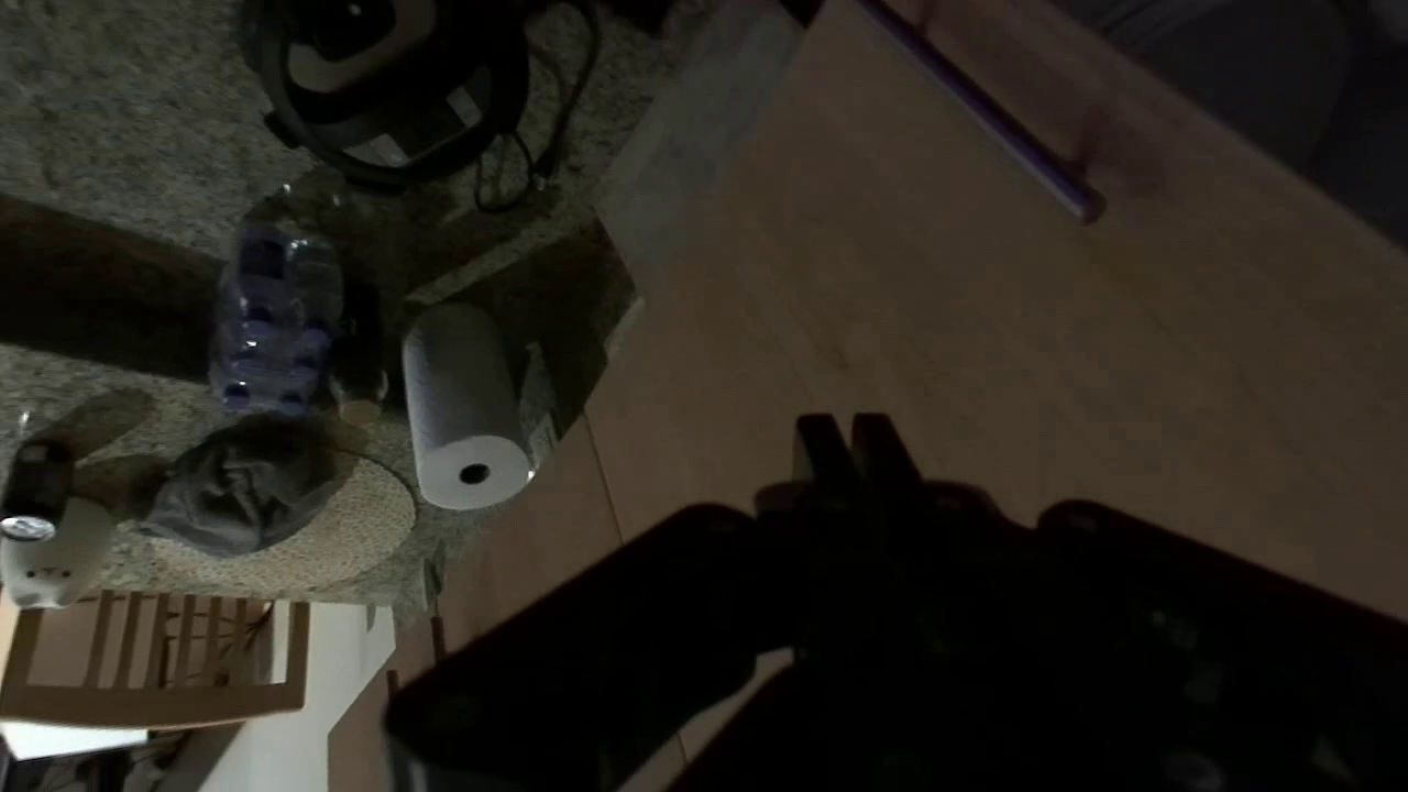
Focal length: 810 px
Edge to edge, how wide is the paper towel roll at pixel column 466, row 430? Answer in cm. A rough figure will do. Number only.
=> 15
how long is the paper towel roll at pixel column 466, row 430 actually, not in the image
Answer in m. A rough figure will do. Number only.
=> 0.31
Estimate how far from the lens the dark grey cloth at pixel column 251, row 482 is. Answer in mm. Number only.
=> 1108
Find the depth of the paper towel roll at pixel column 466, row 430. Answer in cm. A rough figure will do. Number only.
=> 106
